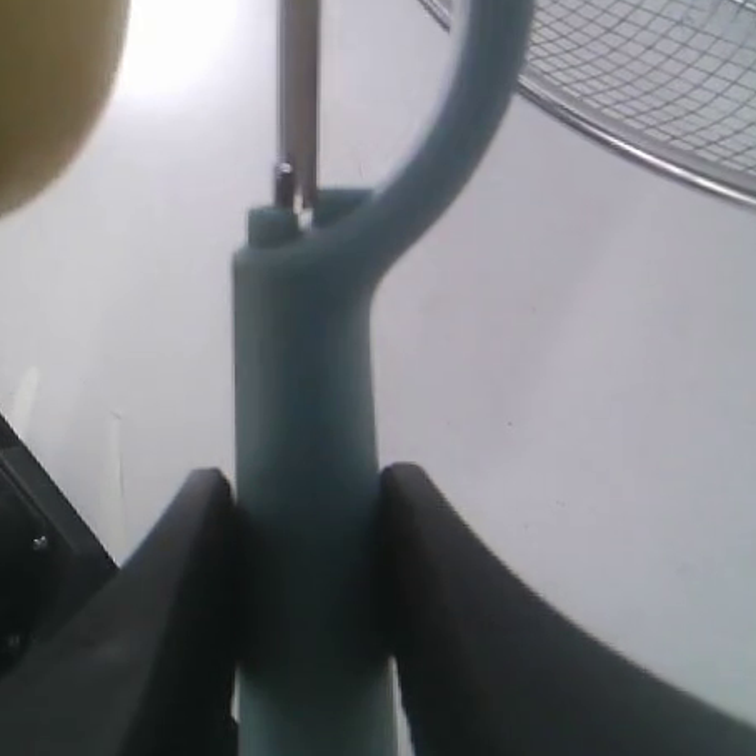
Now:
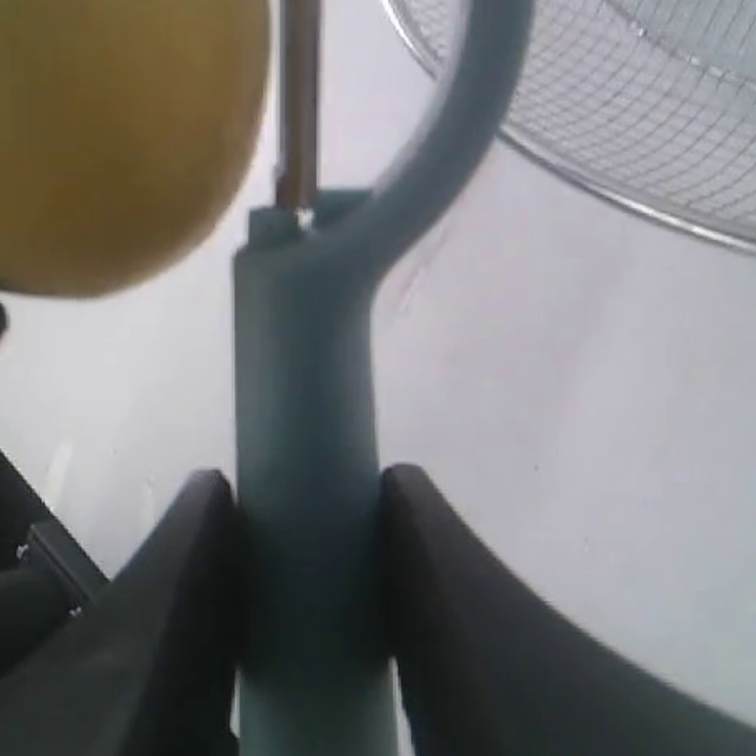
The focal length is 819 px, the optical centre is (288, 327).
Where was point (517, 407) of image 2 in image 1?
[492, 360]
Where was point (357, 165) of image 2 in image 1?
[339, 87]
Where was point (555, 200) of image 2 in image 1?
[548, 137]
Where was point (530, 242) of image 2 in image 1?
[518, 182]
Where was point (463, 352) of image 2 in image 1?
[441, 298]
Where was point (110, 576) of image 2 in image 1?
on the gripper
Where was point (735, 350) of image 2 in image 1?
[729, 313]
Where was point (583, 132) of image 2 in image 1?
[584, 61]
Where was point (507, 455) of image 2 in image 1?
[479, 410]
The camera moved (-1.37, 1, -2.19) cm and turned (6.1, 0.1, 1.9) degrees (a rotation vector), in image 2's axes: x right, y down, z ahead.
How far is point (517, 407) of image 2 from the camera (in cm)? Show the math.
Match in image 1: (492, 360)
Lens distortion: small
With the camera's turn undone = (492, 360) rotated by (-6.1, -0.1, -1.9) degrees = (495, 441)
Disparity in y = 441 - 407 = 34 px
Pixels from centre = 441 - 327 = 114 px
Depth = (focal length × move down - pixels from centre × move ahead) / disparity = (819 × 1 - 114 × (-2.19)) / 34 = (819 - (-249.66)) / 34 = 1068.66 / 34 = 31.4 cm
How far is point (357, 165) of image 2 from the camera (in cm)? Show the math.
Match in image 1: (339, 87)
Lens distortion: small
With the camera's turn undone = (339, 87) rotated by (-6.1, -0.1, -1.9) degrees = (330, 178)
Disparity in x = 330 - 357 = -27 px
Pixels from centre = 330 - 288 = 42 px
Depth = (focal length × move right - pixels from centre × move ahead) / disparity = (819 × (-1.37) - 42 × (-2.19)) / (-27) = (-1122.03 - (-91.98)) / (-27) = -1030.05 / (-27) = 38.1 cm
